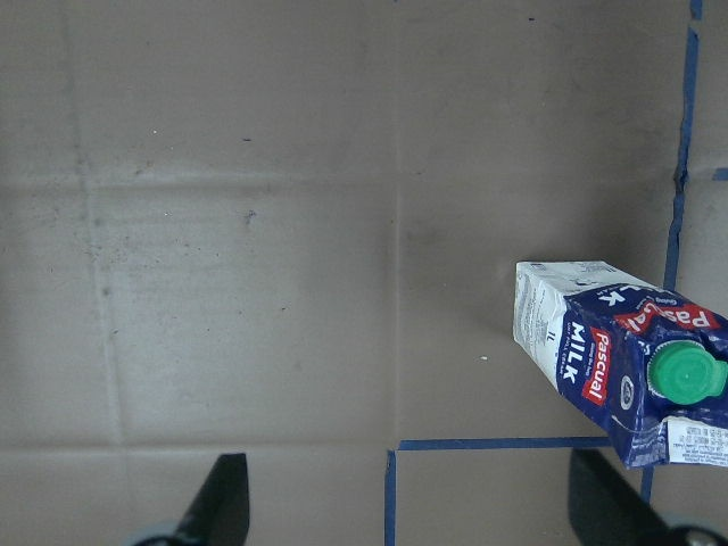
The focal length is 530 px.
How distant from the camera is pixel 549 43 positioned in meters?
0.407

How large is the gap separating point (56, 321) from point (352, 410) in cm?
26.4

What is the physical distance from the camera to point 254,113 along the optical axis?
0.416 m

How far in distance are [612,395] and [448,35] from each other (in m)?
0.285

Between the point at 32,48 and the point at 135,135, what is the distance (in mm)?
100

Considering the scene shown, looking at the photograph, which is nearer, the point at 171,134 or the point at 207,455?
the point at 171,134

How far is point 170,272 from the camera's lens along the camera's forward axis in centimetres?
44.0

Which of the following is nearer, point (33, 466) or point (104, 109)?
point (104, 109)

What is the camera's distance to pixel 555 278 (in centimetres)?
38.5

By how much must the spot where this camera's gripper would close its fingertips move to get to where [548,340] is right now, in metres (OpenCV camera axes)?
(0.113, -0.013, 0.201)

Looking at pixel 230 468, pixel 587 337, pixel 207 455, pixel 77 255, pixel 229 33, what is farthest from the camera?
pixel 207 455

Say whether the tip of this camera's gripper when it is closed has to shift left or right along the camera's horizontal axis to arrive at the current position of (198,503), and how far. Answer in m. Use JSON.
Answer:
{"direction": "left", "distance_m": 0.050}

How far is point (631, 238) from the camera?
439 mm

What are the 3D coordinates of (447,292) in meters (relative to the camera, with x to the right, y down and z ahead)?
(0.069, 0.015, 0.447)

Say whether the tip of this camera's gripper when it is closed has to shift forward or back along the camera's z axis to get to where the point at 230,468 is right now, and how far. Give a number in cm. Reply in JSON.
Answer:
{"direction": "back", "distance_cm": 2.5}

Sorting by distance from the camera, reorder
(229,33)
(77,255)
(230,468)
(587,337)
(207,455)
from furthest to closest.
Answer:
(207,455) → (77,255) → (229,33) → (587,337) → (230,468)

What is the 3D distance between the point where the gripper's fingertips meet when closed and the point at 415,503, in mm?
361

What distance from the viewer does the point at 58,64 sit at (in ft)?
1.334

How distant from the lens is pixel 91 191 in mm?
426

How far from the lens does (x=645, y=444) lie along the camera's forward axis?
26.9 cm

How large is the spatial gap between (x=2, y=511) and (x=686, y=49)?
27.92 inches

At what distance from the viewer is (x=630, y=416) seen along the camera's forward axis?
27.1 cm

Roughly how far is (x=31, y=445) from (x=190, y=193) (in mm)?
272

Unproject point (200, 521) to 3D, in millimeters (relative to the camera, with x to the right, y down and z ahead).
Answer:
(-35, 52, 112)

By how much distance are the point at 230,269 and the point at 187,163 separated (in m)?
0.091

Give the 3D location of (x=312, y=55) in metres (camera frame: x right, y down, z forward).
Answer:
(-0.041, -0.170, 0.407)
